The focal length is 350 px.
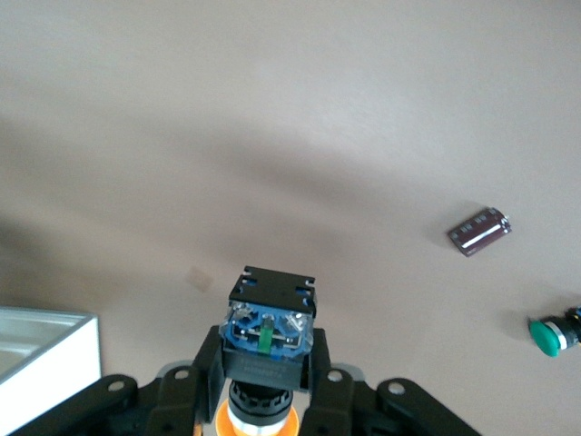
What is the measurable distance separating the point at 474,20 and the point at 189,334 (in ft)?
1.524

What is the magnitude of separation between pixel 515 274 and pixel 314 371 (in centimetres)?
35.0

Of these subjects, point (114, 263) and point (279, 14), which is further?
point (114, 263)

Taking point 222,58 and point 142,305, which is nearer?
point 222,58

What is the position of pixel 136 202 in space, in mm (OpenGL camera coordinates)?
(-182, 20, -408)

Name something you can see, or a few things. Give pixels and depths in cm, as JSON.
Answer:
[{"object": "dark cylinder", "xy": [480, 232], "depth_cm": 34.9}, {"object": "green-capped button", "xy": [554, 335], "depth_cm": 36.5}]

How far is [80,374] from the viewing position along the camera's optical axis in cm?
43.2

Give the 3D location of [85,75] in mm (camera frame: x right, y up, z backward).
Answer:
(-226, 157, -381)

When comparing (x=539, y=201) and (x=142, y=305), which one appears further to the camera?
(x=142, y=305)

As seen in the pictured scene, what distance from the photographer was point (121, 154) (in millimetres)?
397

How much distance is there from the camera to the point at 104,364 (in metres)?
0.468

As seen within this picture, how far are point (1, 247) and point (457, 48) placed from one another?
57.6 cm

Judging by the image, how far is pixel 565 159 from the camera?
34.8 cm

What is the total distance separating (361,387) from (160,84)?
365mm

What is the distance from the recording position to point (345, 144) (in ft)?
1.207

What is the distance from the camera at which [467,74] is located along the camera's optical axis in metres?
0.340

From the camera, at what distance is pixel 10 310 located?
18.00 inches

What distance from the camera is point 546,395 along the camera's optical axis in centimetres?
41.0
